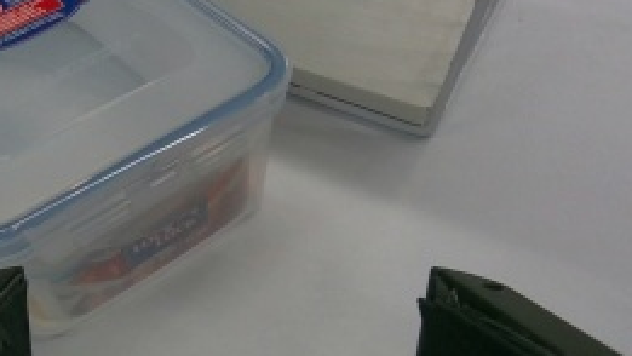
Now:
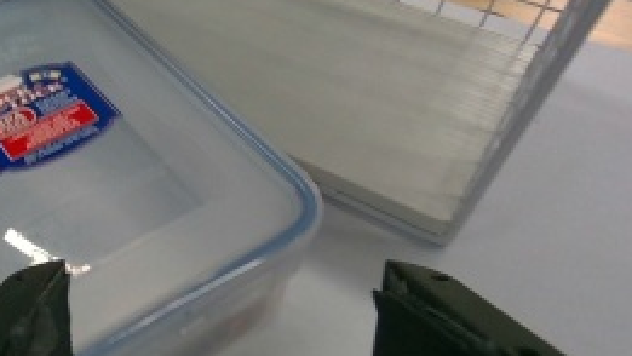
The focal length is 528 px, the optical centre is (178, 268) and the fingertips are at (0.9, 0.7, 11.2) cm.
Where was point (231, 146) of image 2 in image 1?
[198, 20]
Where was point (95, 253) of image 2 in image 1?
[62, 119]
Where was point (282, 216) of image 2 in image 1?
[250, 76]
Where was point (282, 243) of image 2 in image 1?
[252, 96]
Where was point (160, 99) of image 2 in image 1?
out of view
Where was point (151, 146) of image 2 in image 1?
[117, 25]
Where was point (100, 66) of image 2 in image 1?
out of view
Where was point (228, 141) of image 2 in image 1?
[195, 16]
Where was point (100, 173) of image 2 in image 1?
[64, 52]
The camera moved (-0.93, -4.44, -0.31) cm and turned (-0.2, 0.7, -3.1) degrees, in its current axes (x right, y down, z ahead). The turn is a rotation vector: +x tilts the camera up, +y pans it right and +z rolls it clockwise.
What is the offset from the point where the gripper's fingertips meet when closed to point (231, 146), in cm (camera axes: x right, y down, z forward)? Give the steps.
In image 1: (198, 20)
Lens distortion: small
Corrected for the turn = (198, 20) rotated by (0.2, -0.7, 3.1) degrees = (205, 19)
Parallax in y = 19 - 146 = -127 px
Pixels from centre = 19 - 268 = -249 px
Depth = (focal length * move down - pixels from centre * move ahead) / parallax = (528 * (-4.44) - (-249) * (-0.31)) / (-127) = (-2344.32 - 77.19) / (-127) = -2421.51 / (-127) = 19.1 cm
Right of the camera = (x - centre x) * depth / focal length = (231 - 178) * 19.1 / 528 = 1.9 cm
Down from the camera = (y - centre y) * depth / focal length = (146 - 268) * 19.1 / 528 = -4.4 cm
Offset = (right, down, depth) - fingertips = (1.9, -4.4, 19.1) - (0.9, 0.7, 11.2) = (1.0, -5.1, 7.9) cm
Between the fingers? no
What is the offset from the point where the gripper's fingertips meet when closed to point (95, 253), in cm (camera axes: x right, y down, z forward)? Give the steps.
In image 1: (62, 119)
Lens distortion: small
Corrected for the turn = (62, 119) rotated by (0.2, -0.7, 3.1) degrees = (63, 110)
Parallax in y = 110 - 253 = -143 px
Pixels from centre = 110 - 268 = -158 px
Depth = (focal length * move down - pixels from centre * move ahead) / parallax = (528 * (-4.44) - (-158) * (-0.31)) / (-143) = (-2344.32 - 48.98) / (-143) = -2393.3 / (-143) = 16.7 cm
Right of the camera = (x - centre x) * depth / focal length = (95 - 178) * 16.7 / 528 = -2.6 cm
Down from the camera = (y - centre y) * depth / focal length = (253 - 268) * 16.7 / 528 = -0.5 cm
Offset = (right, down, depth) - fingertips = (-2.6, -0.5, 16.7) - (0.9, 0.7, 11.2) = (-3.5, -1.2, 5.5) cm
Between the fingers? no
